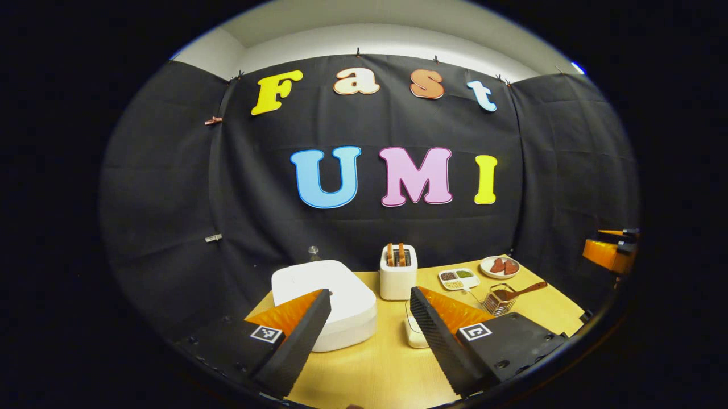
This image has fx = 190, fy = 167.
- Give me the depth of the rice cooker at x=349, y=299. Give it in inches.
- roughly 14.1 in
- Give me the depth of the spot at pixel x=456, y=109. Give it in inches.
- roughly 27.0 in
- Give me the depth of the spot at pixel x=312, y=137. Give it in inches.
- roughly 30.9 in
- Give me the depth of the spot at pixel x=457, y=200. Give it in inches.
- roughly 30.9 in
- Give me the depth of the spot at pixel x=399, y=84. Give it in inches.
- roughly 27.6 in
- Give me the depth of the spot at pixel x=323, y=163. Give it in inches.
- roughly 31.8 in
